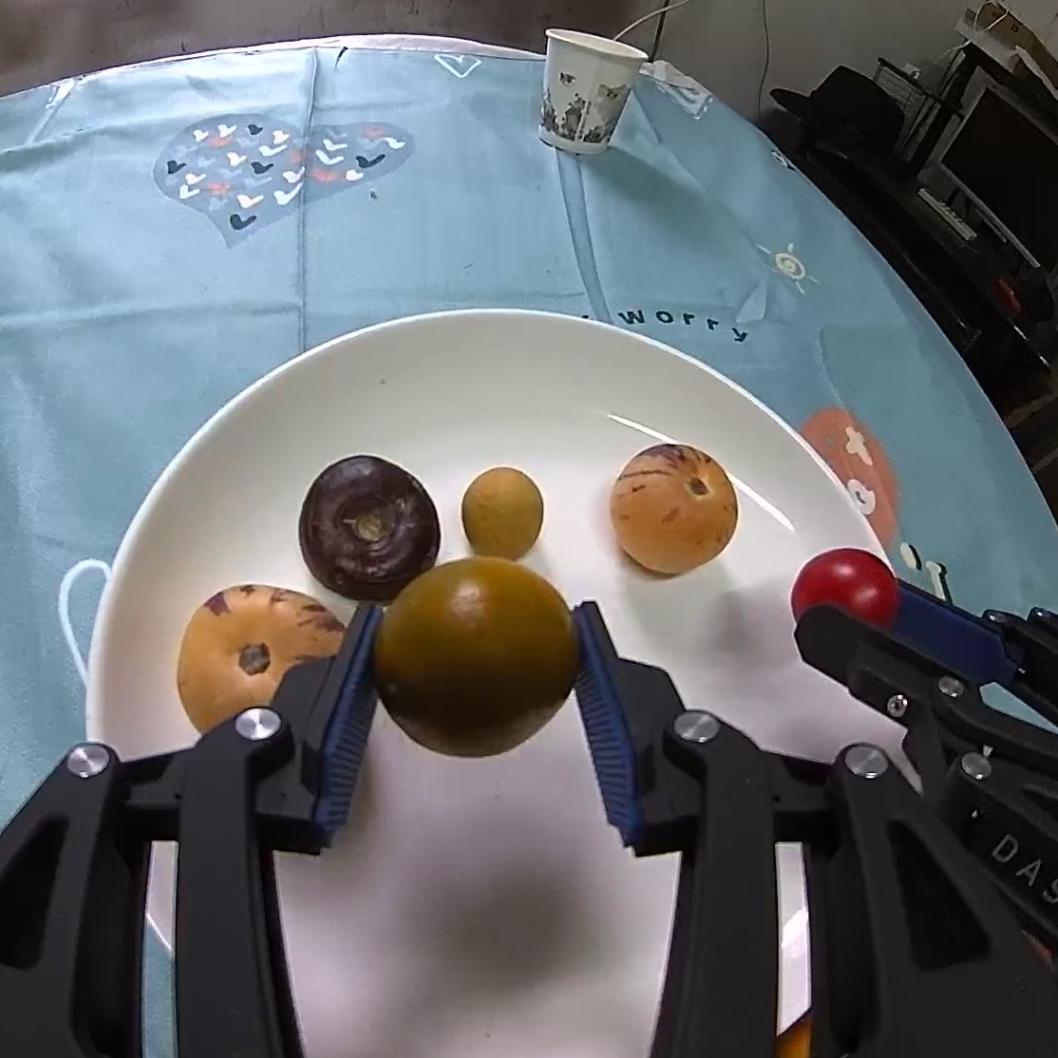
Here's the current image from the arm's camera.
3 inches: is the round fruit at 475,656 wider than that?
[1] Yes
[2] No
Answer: 2
